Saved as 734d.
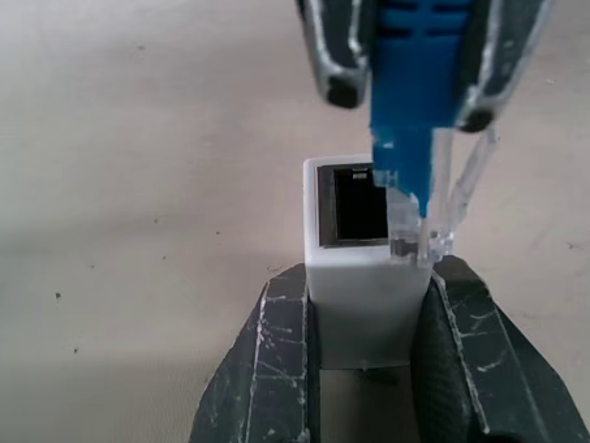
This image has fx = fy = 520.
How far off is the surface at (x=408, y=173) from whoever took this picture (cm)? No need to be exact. The depth is 6 cm.
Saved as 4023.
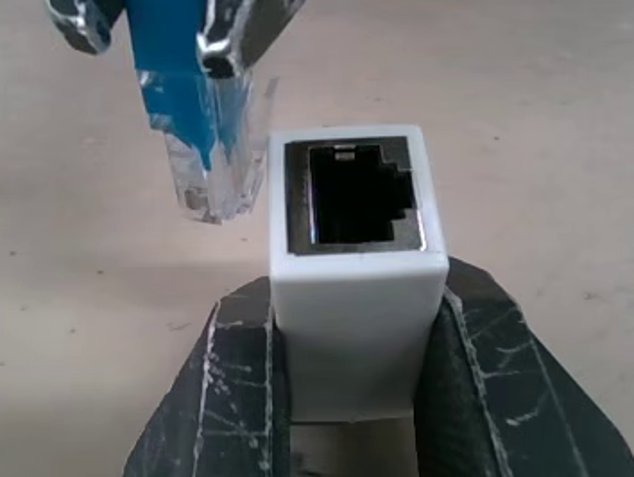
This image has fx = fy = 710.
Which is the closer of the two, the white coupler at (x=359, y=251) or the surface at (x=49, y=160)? I'd say the white coupler at (x=359, y=251).
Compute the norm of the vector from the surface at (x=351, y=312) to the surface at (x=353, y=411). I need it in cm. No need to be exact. Estimated: 2 cm.
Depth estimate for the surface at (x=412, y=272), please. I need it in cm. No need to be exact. The surface at (x=412, y=272) sits about 7 cm away.
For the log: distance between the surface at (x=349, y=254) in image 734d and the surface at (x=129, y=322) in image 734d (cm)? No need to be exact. Roughly 5 cm.
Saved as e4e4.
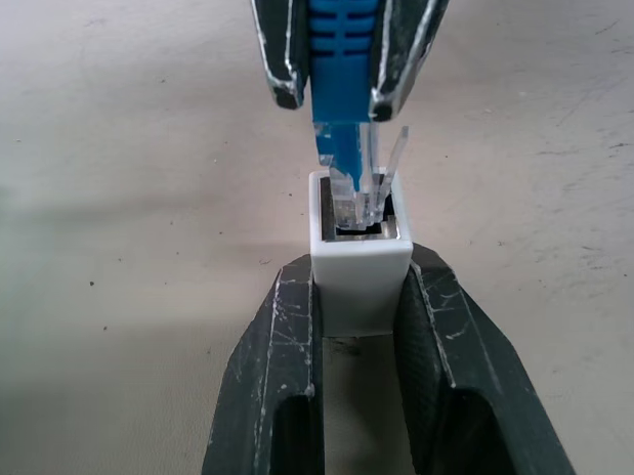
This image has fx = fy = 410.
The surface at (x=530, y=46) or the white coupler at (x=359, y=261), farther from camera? That's the surface at (x=530, y=46).
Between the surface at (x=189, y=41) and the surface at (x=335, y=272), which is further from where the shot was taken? The surface at (x=189, y=41) is farther.
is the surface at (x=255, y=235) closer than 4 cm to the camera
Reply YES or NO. NO
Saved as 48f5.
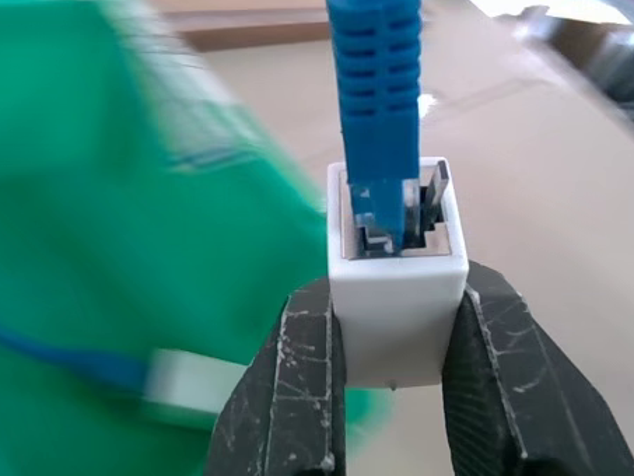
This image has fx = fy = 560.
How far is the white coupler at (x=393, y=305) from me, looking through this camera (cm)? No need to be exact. Looks like 8 cm.
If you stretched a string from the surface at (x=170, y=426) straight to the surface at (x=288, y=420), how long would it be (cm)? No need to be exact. Estimated: 13 cm.
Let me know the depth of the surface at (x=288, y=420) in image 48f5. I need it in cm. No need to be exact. Close to 6 cm.
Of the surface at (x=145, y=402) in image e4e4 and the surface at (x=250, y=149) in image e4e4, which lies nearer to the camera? Looks like the surface at (x=145, y=402) in image e4e4.
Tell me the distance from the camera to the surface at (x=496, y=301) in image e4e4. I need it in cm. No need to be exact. Close to 9 cm.
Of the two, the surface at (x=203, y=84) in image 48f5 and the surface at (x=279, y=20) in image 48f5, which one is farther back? The surface at (x=279, y=20) in image 48f5 is deeper.
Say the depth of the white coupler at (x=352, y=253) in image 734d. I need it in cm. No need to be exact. Looks like 7 cm.
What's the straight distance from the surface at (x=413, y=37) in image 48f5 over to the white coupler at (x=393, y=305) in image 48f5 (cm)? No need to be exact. Close to 4 cm.
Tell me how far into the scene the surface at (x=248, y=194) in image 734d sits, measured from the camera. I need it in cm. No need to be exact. Estimated at 11 cm.
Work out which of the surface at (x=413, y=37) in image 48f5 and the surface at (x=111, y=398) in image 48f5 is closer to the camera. The surface at (x=413, y=37) in image 48f5 sits closer.
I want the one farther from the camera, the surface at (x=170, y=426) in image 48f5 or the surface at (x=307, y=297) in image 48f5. The surface at (x=170, y=426) in image 48f5, I'd say.
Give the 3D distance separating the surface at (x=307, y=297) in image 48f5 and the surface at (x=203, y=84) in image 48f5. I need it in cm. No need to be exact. That's roughly 13 cm.
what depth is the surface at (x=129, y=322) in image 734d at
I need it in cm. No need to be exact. About 10 cm from the camera.
